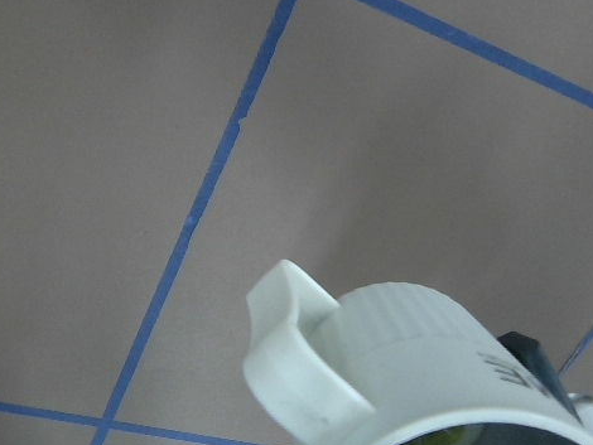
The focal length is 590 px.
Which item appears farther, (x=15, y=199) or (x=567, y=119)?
(x=567, y=119)

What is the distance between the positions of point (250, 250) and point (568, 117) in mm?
252

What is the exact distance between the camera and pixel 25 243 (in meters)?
0.396

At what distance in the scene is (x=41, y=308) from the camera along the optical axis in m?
0.424

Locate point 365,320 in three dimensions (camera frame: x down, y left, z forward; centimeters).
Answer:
(3.4, -2.4, 20.6)

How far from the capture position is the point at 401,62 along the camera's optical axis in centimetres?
38.8

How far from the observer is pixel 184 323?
45.8cm

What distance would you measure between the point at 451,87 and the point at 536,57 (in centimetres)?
6.2

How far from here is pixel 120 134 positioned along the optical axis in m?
0.372

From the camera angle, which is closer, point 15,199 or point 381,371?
point 381,371

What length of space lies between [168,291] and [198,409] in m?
0.129

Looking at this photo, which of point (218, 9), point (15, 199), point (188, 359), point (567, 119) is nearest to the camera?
point (218, 9)

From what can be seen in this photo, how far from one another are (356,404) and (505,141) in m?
0.326

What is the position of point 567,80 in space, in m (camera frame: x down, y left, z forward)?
(-0.100, -0.190, 0.421)

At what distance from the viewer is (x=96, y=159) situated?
0.377 meters

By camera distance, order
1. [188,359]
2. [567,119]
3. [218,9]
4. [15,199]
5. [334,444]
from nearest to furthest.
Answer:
[334,444], [218,9], [15,199], [567,119], [188,359]

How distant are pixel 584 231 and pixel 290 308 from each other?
1.288 feet

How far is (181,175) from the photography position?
39.5 centimetres

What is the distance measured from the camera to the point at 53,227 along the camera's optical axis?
0.394 metres

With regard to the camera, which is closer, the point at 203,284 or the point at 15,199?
the point at 15,199

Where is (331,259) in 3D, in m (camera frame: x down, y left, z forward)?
(0.028, -0.027, 0.456)

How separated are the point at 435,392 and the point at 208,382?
362mm

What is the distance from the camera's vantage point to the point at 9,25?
326 mm
